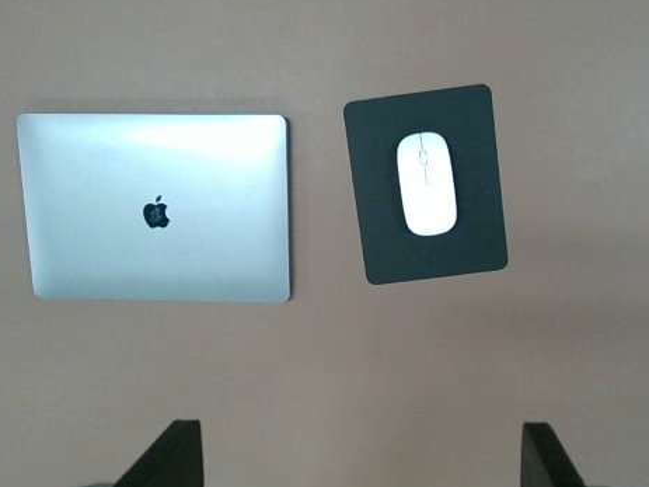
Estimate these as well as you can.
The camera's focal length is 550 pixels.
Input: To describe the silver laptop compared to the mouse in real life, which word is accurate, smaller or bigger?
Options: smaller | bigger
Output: bigger
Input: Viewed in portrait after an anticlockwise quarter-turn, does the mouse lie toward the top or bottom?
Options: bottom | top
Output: top
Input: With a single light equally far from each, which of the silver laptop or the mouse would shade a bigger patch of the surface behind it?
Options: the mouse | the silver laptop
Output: the silver laptop
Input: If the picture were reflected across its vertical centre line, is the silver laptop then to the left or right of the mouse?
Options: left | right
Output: right
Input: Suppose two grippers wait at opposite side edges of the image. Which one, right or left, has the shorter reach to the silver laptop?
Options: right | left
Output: left
